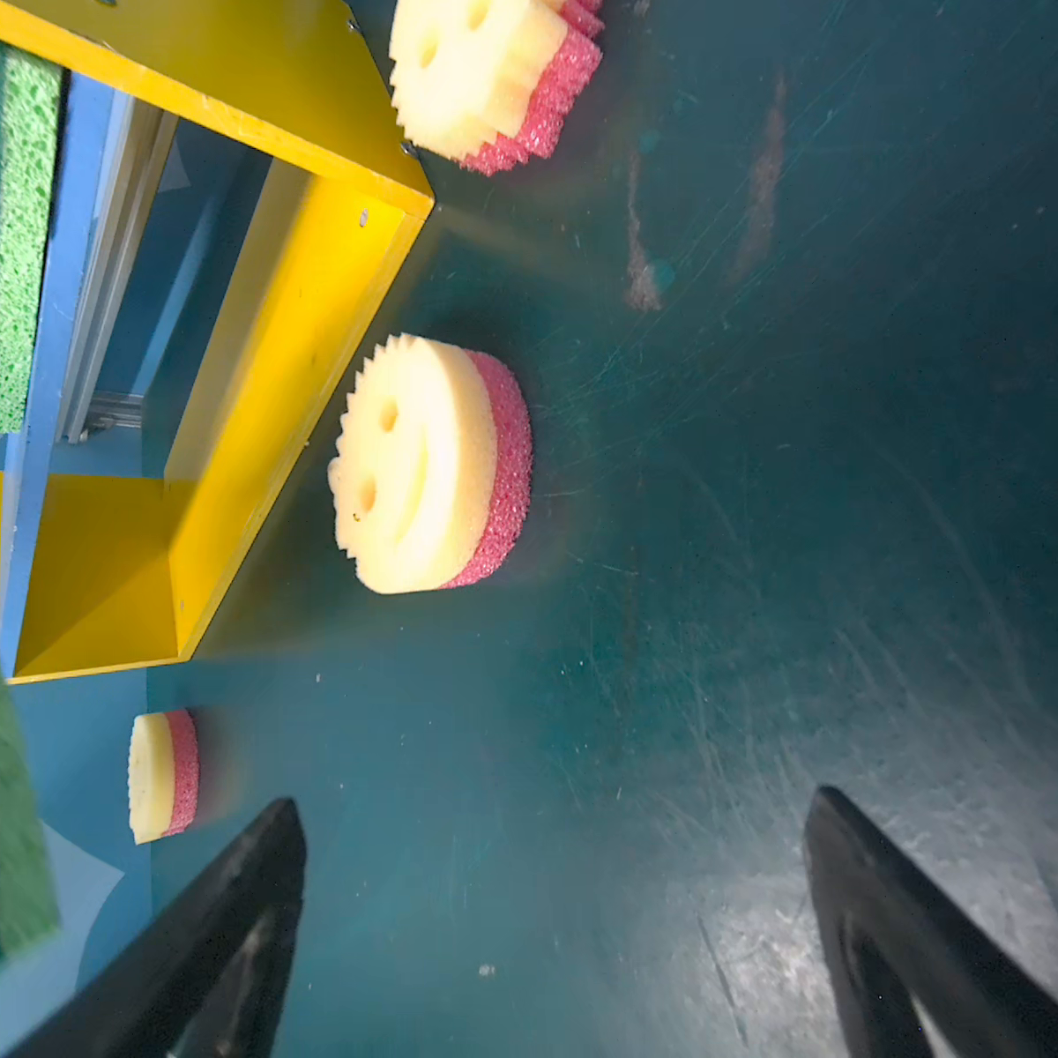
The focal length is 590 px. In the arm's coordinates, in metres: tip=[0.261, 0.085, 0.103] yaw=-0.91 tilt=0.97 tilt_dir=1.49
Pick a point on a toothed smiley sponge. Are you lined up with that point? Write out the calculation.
Toothed smiley sponge: pixel (428, 475)
Where the gripper would land if lowered straight down: (795, 713)
Gap right in the image ≈ -0.118 m
Gap up in the image ≈ 0.069 m
Image right, in the arm's axes = (cos(yaw), sin(yaw)) = (cos(-0.91), sin(-0.91)) = (0.614, -0.790)
Image up, in the arm's axes = (-sin(yaw), cos(yaw)) = (0.790, 0.614)
Move = gap right × image right + gap up × image up = -0.118 × (0.614, -0.790) + 0.069 × (0.790, 0.614) = (-0.018, 0.136) m
Target = tip + move = (0.261, 0.085) + (-0.018, 0.136) = (0.243, 0.221) m
Distance to move = √((-0.018)² + 0.136²) = 0.137 m
Lined up (within 0.02 m)? 0.137 ≥ 0.02, so no
